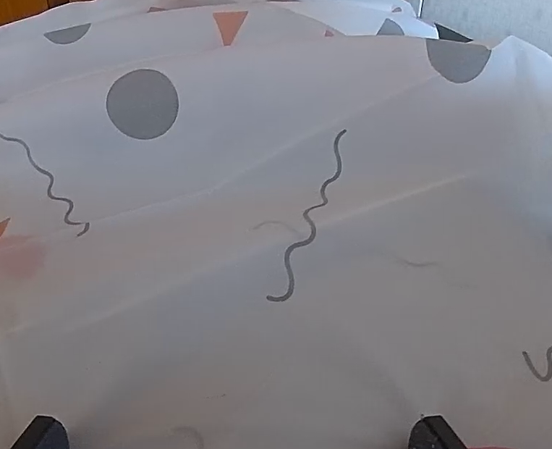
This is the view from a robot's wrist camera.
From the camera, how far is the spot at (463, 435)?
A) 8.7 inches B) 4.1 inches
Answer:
B
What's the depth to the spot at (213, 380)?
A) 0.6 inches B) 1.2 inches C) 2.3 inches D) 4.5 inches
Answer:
D
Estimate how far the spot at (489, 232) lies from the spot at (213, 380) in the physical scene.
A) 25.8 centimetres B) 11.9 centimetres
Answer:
B
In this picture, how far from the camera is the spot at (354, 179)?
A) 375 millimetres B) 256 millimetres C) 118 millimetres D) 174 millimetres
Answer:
D
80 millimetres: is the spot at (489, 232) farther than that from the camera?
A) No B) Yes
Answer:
B
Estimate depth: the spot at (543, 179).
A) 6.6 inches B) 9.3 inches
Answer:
A
